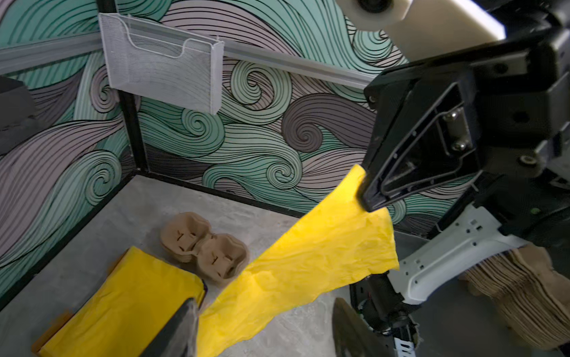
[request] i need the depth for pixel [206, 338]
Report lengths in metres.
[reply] Around 0.127 metres
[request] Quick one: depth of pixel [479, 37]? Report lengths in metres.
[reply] Around 0.132 metres
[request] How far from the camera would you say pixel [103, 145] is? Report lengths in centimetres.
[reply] Around 60.2 centimetres
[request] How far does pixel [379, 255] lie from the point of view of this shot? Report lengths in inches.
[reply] Around 6.4 inches
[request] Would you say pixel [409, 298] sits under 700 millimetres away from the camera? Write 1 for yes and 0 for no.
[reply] 1
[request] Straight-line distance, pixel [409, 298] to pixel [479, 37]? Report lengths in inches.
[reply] Around 16.9 inches
